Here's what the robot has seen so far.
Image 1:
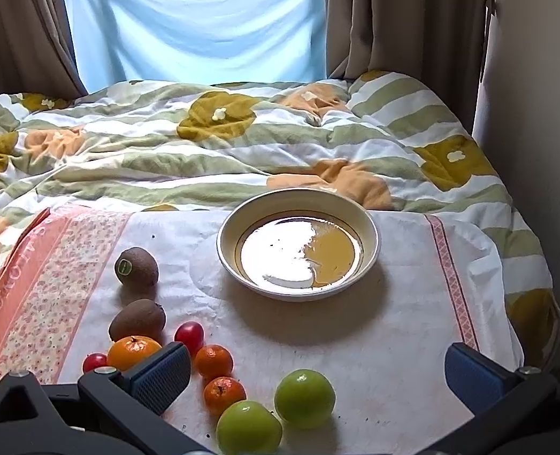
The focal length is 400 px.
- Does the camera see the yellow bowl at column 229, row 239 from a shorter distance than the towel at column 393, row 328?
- no
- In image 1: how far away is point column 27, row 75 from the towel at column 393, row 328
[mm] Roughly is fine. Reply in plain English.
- About 1842 mm apart.
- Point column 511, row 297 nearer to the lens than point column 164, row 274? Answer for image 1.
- no
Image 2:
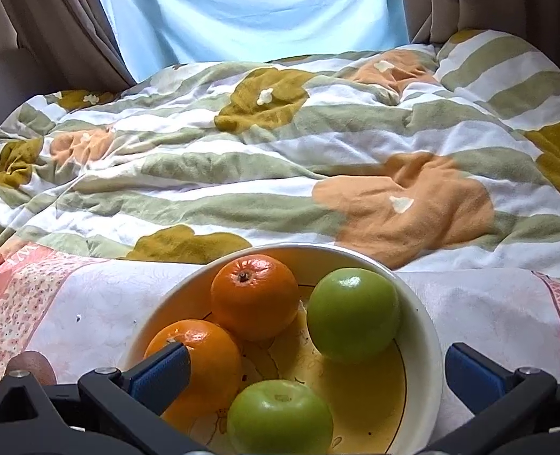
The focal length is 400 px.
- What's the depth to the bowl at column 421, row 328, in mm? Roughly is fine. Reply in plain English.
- 207 mm from the camera.
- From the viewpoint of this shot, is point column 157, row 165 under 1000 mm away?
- yes
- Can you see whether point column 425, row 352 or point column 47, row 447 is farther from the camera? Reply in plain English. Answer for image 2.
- Probably point column 425, row 352.
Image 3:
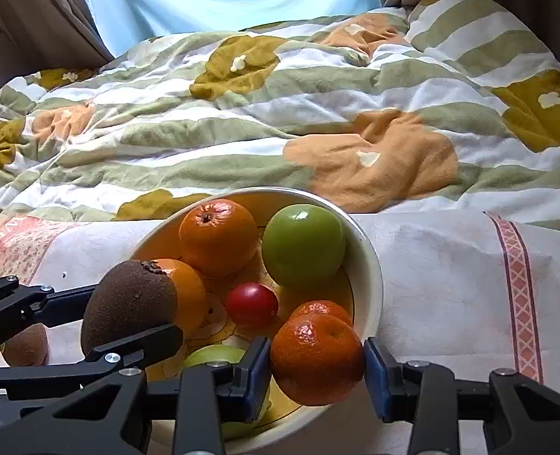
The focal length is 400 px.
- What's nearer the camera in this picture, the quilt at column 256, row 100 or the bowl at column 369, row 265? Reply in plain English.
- The bowl is nearer the lens.
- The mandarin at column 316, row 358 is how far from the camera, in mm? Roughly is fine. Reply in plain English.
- Maybe 123 mm.
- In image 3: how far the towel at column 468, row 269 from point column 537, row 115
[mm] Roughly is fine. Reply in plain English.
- Roughly 529 mm in a straight line.
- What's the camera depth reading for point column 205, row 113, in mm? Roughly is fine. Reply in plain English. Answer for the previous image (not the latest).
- 983 mm, roughly.
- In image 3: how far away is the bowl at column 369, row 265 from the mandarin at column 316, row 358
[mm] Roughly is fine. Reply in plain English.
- Close to 121 mm.
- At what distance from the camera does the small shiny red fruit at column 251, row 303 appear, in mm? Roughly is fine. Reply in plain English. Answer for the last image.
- 245 mm from the camera.
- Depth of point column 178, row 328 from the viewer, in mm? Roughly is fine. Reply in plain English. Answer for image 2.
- I'd estimate 226 mm.
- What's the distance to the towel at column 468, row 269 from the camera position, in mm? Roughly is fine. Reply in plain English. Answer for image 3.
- 250 mm from the camera.
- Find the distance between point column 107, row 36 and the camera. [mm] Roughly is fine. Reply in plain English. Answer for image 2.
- Looks like 1390 mm.
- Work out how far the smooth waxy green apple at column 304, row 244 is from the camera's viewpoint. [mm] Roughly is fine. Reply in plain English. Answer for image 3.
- 244 mm, roughly.
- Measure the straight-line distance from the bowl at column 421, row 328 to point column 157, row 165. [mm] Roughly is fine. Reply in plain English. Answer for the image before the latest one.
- Somewhere around 756 mm.
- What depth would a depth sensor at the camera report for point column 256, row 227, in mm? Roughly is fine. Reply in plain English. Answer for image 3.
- Depth: 287 mm.
